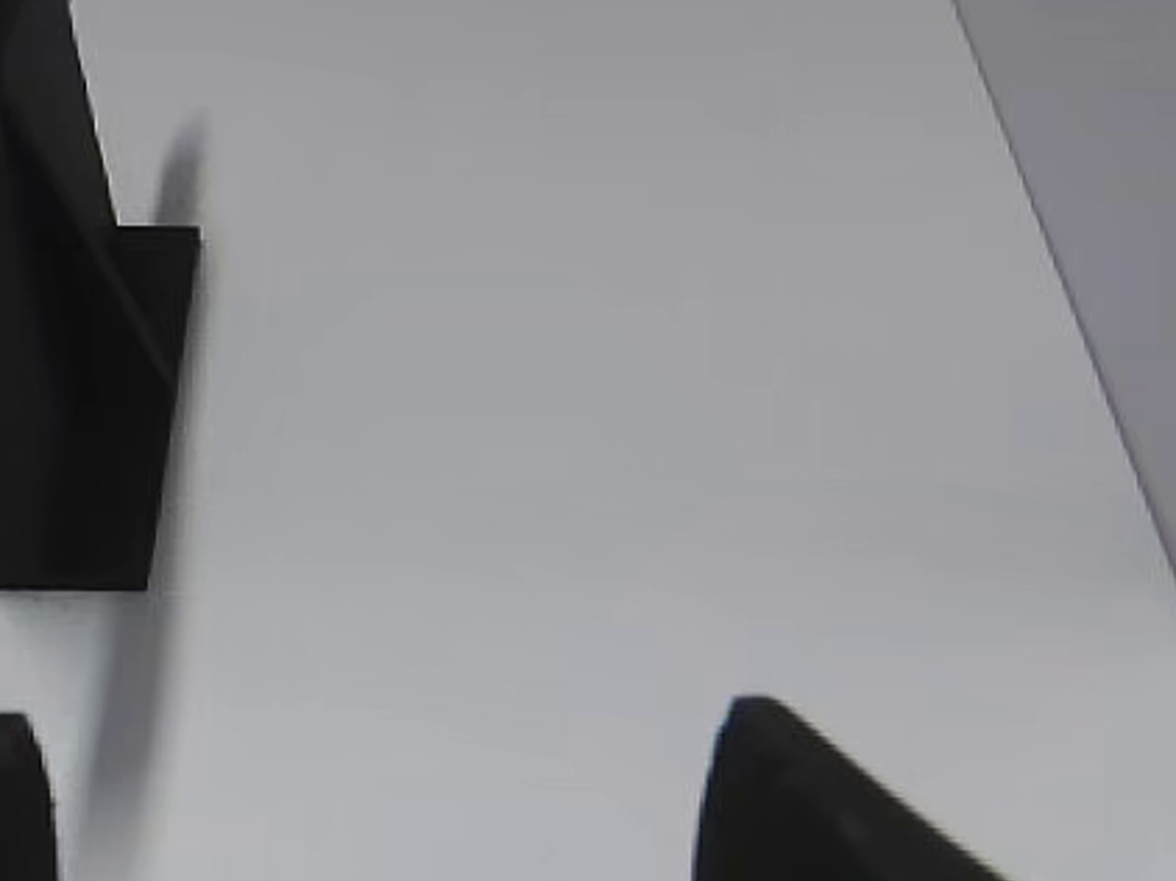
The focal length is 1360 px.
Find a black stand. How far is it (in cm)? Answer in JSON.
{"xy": [40, 333], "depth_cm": 39.4}
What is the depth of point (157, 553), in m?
0.41
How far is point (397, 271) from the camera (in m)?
0.48
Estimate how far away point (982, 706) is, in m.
0.38
